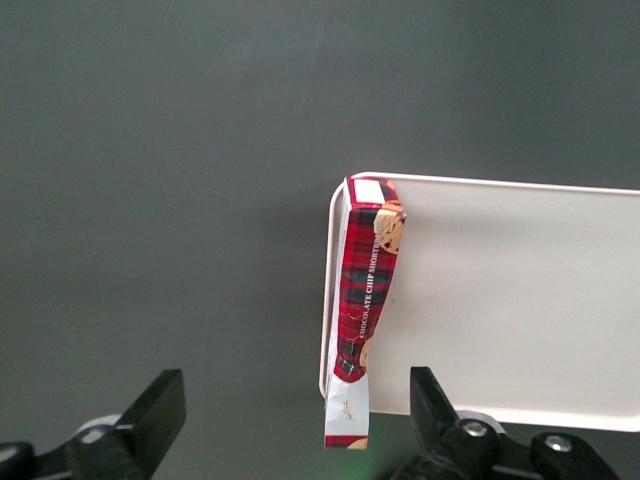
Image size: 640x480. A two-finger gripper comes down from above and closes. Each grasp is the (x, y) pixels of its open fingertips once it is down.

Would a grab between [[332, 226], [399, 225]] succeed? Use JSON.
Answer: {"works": false, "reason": "off_balance"}

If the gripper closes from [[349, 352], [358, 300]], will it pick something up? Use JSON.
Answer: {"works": false, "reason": "too_narrow"}

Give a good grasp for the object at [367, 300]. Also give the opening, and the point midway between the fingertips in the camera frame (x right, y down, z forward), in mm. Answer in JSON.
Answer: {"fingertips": [[323, 323], [384, 329]], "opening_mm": 50, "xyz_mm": [25, 66, 314]}

